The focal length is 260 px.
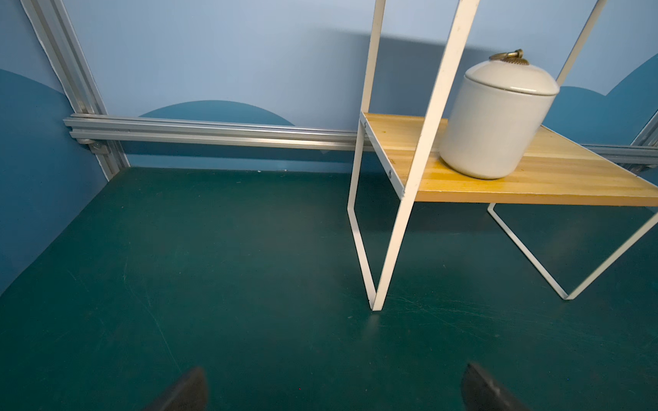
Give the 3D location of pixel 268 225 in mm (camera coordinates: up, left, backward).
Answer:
(-31, 95, -406)

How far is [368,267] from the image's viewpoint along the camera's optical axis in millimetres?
355

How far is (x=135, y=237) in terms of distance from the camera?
0.365m

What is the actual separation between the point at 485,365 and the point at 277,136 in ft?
1.441

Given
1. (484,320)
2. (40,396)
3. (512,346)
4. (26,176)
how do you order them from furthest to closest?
(26,176), (484,320), (512,346), (40,396)

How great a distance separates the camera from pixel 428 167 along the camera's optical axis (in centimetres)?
25.4

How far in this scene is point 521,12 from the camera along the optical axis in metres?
0.472

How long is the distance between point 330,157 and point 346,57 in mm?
174

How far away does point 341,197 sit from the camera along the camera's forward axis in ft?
1.579

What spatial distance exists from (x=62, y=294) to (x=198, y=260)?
0.140 m

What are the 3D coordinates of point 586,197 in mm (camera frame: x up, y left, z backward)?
(7, -244, -242)

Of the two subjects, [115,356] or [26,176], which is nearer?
[115,356]

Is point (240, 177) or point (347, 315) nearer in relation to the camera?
point (347, 315)

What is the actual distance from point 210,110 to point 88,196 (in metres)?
0.252

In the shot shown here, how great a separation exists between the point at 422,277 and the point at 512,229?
9.00 inches

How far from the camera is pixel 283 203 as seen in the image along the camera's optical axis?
1.486 ft

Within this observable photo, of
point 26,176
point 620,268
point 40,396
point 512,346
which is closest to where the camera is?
point 40,396

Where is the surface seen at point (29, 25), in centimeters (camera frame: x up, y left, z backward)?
(23.4, 41.4, -38.2)

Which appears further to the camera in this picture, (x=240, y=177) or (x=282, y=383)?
(x=240, y=177)

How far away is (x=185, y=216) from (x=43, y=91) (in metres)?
0.265

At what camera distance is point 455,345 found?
28.2cm

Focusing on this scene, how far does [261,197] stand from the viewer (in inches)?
18.12

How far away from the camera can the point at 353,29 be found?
17.88 inches
